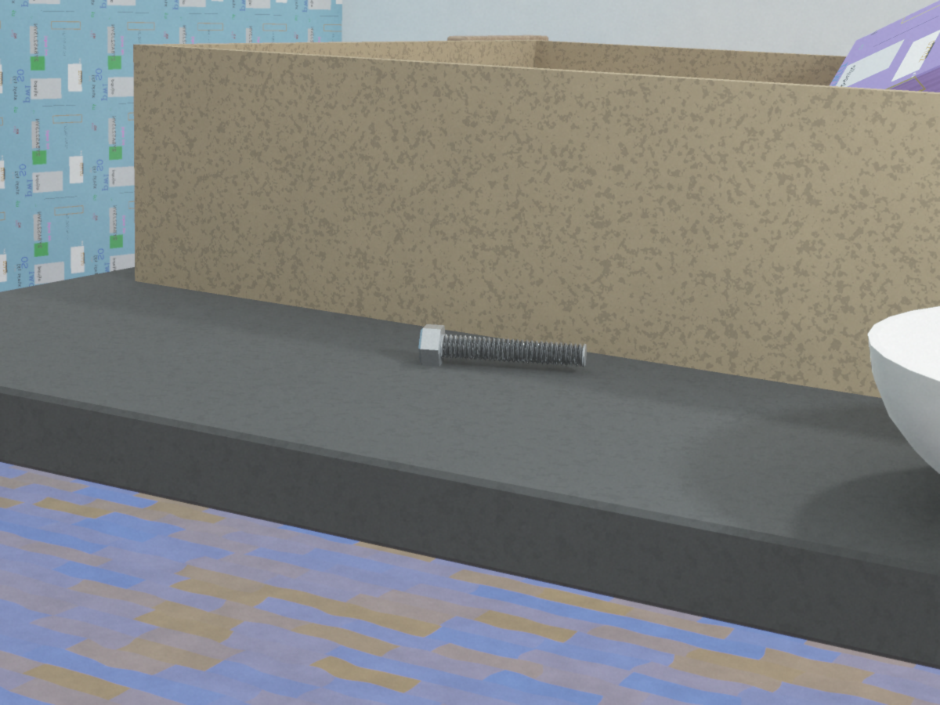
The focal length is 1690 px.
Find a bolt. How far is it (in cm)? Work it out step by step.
Position in the image: (494, 349)
Endpoints: (419, 344), (586, 355)
Span in the image = √((586 - 419)² + (355 - 344)²) = 167 px
True span ≈ 6.8 cm
Depth = focal length × true span / span in the image = 1690 × 6.8 / 167 = 68.8 cm
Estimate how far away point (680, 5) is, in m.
3.948
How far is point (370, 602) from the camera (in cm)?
256.5
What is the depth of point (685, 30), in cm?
394.9
